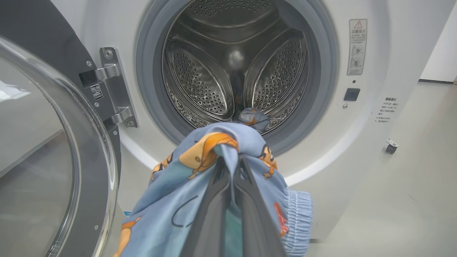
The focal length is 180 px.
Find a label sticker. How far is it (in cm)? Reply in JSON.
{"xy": [357, 24], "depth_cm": 23.9}
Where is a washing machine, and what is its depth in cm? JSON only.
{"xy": [146, 69], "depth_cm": 28.5}
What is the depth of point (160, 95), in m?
0.325
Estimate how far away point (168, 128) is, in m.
0.351
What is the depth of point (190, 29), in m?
0.550
